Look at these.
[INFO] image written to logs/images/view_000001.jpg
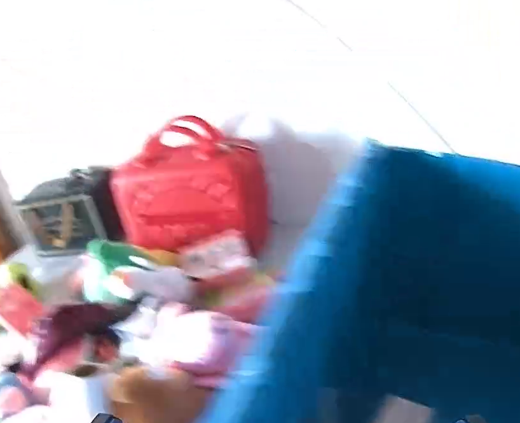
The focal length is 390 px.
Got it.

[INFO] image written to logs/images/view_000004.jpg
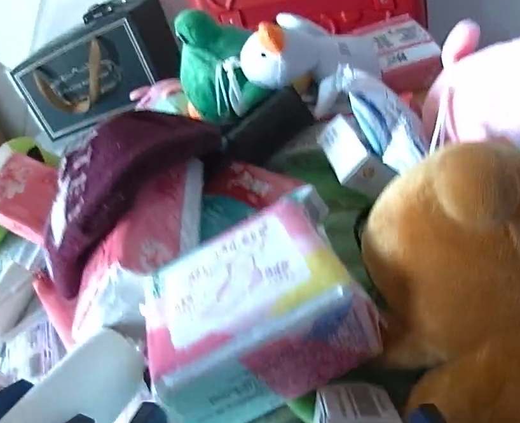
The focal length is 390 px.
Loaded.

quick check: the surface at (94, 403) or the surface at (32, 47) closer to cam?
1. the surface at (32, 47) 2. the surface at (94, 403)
2. the surface at (94, 403)
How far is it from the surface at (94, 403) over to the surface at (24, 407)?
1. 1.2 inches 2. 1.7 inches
1. 1.2 inches
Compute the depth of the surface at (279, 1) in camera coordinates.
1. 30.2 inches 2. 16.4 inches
2. 16.4 inches
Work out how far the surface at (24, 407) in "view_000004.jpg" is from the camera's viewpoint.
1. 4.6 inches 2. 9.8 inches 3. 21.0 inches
1. 4.6 inches
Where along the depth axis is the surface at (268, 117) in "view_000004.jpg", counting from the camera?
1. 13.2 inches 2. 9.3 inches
2. 9.3 inches
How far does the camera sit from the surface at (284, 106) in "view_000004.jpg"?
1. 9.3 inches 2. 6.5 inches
1. 9.3 inches
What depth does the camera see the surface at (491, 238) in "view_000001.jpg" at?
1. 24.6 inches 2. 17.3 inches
2. 17.3 inches
